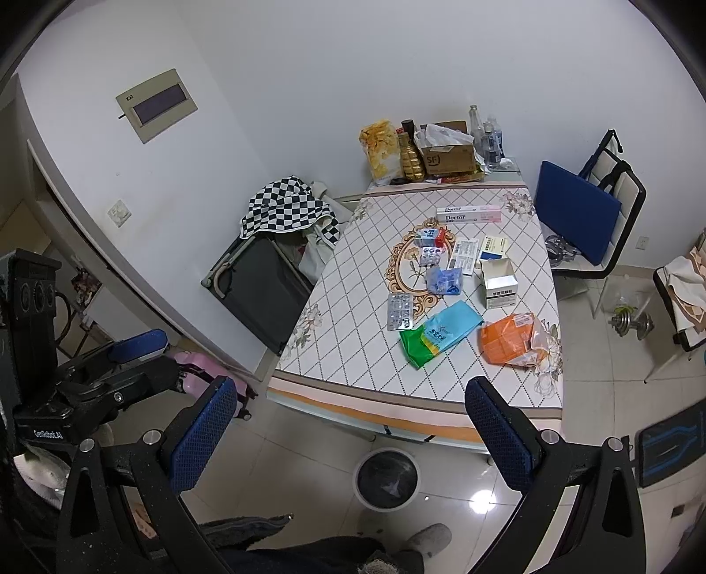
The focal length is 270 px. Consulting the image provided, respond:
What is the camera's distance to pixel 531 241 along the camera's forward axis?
2.096ft

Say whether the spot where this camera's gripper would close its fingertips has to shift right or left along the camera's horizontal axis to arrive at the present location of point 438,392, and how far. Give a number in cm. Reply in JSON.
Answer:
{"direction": "right", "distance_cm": 17.4}

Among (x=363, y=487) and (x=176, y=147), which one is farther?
(x=176, y=147)

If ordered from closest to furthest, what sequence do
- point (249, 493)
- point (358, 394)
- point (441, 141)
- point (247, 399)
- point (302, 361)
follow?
point (358, 394)
point (302, 361)
point (441, 141)
point (249, 493)
point (247, 399)

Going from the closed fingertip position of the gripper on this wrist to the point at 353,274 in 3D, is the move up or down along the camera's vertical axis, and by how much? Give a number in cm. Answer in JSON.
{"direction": "up", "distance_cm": 11.4}

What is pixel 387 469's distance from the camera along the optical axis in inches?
36.84

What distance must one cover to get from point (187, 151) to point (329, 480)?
1700mm

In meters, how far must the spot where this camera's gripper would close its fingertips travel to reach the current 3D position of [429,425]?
0.42

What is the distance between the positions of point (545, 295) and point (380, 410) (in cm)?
46.8

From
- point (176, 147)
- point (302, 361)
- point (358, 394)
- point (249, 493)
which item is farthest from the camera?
point (249, 493)

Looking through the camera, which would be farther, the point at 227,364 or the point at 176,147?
the point at 227,364

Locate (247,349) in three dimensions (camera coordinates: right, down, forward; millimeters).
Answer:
(-601, 287, 1487)

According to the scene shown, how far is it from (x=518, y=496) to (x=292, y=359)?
1.05 metres

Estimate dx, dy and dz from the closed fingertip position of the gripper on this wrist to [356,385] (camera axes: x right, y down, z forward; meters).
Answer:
(0.012, 0.149, 0.447)

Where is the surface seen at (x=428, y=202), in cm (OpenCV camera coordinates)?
(28.2, -35.8, 91.7)

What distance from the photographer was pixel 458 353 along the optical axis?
537 mm

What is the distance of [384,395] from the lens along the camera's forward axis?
1.763 ft

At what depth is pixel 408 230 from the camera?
2.795 ft

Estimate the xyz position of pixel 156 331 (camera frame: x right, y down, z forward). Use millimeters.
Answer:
(-169, 27, 192)

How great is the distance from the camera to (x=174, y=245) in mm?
1040

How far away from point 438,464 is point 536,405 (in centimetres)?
74.5

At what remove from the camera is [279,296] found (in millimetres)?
1469

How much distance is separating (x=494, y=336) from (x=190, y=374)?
4.207 feet

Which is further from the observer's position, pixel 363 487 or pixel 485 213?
pixel 363 487

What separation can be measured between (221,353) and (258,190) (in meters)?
0.96

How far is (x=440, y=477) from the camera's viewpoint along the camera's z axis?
91.7cm

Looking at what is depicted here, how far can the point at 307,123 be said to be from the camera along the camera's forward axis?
113.4 centimetres
